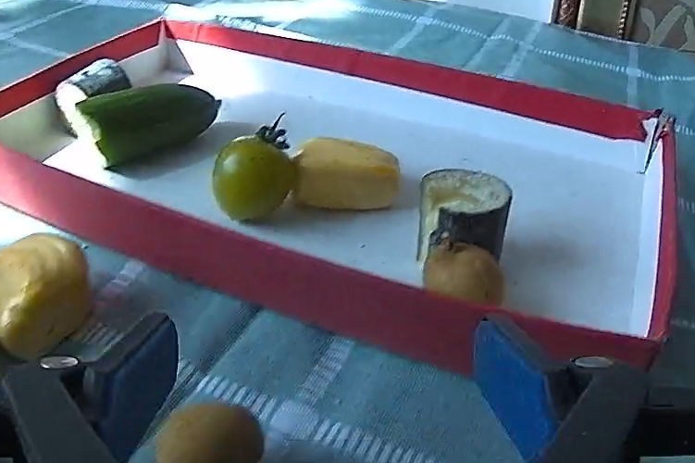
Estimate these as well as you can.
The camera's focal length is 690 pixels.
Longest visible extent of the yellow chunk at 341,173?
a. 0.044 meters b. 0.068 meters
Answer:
a.
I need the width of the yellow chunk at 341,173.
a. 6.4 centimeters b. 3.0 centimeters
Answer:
b.
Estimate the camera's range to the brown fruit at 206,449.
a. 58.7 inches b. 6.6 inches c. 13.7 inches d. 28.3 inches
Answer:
b.
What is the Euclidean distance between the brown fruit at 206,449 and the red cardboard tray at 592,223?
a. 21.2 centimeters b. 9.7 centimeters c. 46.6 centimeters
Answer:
a.
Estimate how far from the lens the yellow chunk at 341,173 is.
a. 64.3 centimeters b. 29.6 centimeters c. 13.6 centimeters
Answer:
b.
